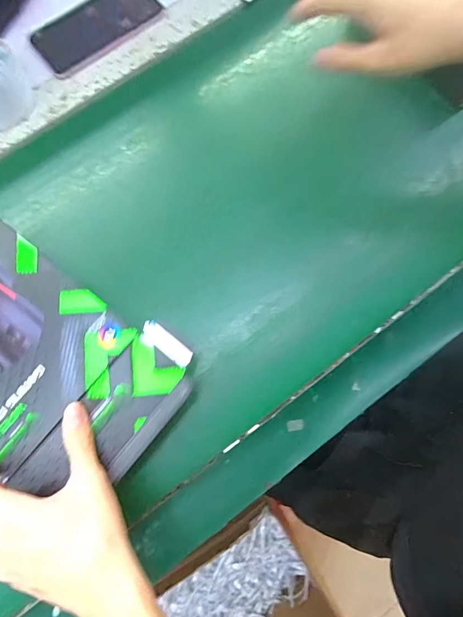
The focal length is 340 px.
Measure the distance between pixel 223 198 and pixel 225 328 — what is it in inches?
5.80

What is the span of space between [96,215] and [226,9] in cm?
30.3

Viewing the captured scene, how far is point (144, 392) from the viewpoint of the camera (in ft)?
0.927

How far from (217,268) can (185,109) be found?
184 millimetres

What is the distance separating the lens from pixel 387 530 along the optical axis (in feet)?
1.251

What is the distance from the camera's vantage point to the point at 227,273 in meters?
0.391

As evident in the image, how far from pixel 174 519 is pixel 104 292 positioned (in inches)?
9.25

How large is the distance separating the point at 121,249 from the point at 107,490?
9.34 inches

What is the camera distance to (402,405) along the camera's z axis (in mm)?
422

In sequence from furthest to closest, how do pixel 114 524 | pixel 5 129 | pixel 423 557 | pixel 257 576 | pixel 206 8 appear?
pixel 257 576 > pixel 206 8 > pixel 5 129 > pixel 423 557 > pixel 114 524

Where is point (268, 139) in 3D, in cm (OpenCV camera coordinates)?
(4.0, -18.5, 40.2)

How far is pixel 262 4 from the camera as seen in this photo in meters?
0.425

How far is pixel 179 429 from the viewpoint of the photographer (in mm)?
322

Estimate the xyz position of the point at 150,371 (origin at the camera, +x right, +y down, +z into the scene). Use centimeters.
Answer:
(-7.0, 5.5, 28.6)

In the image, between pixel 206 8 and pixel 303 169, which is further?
pixel 206 8

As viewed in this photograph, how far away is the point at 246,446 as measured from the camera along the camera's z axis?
0.323m

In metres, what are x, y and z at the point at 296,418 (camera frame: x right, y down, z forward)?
(0.061, 0.109, 0.328)

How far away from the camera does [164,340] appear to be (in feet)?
0.966

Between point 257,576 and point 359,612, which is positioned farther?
point 359,612

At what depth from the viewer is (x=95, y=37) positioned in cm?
41.9

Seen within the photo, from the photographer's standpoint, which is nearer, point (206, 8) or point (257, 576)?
point (206, 8)

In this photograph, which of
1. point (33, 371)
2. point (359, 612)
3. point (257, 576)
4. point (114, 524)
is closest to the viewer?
point (114, 524)

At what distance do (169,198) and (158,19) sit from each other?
0.230 metres
